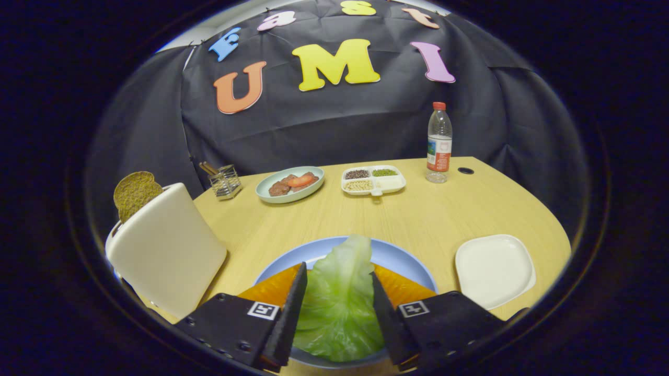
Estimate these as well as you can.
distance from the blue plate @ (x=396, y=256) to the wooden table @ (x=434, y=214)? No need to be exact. 15 centimeters
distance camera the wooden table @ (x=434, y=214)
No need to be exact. 29 centimeters
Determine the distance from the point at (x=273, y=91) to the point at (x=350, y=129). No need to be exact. 42 centimeters
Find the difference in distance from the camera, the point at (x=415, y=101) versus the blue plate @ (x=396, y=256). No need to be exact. 39 centimeters
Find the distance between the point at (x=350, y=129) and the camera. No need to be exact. 67 centimeters
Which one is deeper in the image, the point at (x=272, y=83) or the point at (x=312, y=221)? the point at (x=272, y=83)
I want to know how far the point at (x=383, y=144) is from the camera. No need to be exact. 69 centimeters
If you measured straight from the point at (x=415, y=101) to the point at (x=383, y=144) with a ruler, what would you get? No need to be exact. 28 centimeters
